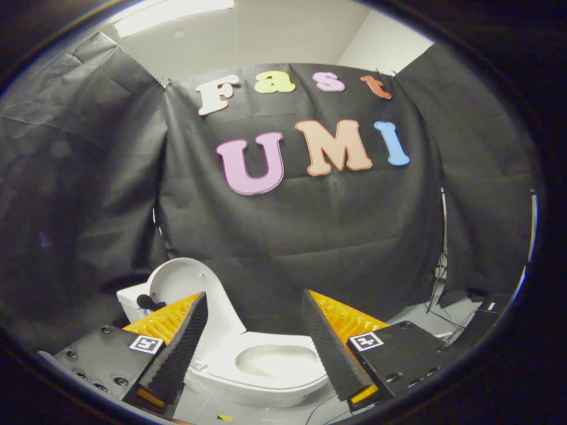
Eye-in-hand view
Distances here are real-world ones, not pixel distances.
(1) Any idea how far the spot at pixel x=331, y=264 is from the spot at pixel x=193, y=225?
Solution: Approximately 25.5 inches
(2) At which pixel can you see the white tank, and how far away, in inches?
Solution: x=132, y=301, 12.7 inches
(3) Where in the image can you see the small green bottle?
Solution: Small green bottle not visible
